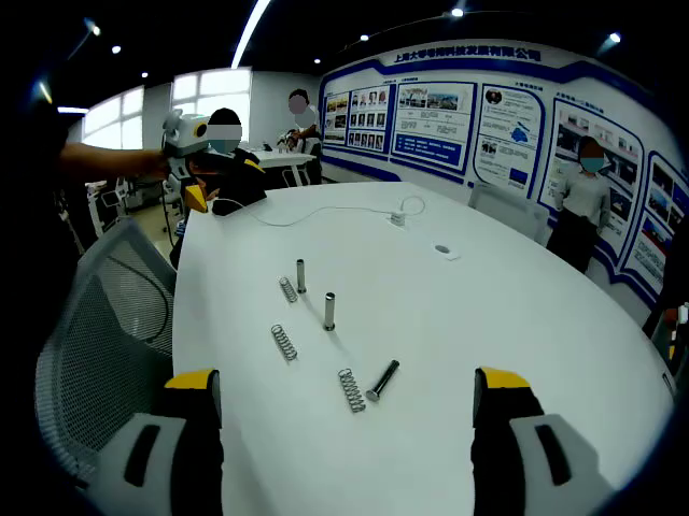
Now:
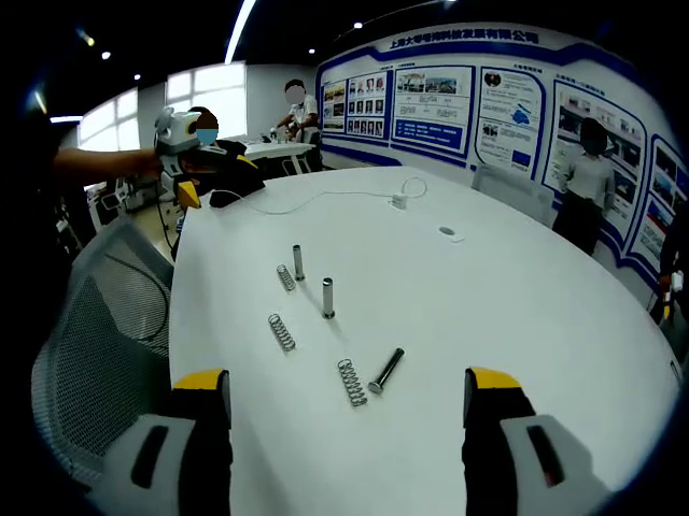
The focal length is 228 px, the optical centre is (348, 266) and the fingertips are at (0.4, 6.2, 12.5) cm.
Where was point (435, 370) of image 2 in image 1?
[429, 380]
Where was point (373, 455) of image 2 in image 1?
[370, 457]
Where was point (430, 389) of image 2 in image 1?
[424, 398]
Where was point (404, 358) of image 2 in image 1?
[399, 370]
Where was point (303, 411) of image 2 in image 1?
[304, 416]
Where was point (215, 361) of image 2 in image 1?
[212, 364]
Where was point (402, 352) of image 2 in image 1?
[397, 363]
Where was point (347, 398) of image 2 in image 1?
[347, 404]
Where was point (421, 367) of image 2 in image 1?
[416, 377]
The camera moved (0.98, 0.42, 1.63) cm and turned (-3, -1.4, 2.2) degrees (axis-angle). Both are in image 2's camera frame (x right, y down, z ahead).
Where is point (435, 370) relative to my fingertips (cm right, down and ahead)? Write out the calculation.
In image 1: (429, 380)
Lens distortion: too large to triangulate
Depth ~ 22.5 cm
Right of the camera ~ 9.8 cm
Down from the camera ~ 11.8 cm
Offset = (right, down, depth) - fingertips = (9.8, 11.8, 22.5) - (0.4, 6.2, 12.5) = (9.4, 5.6, 10.0) cm
Would closing now pinch that exact spot? no
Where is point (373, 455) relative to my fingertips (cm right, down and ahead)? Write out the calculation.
In image 1: (370, 457)
Lens distortion: too large to triangulate
Depth ~ 15.0 cm
Right of the camera ~ 2.2 cm
Down from the camera ~ 16.8 cm
Offset = (right, down, depth) - fingertips = (2.2, 16.8, 15.0) - (0.4, 6.2, 12.5) = (1.8, 10.6, 2.5) cm
Would closing now pinch that exact spot? no
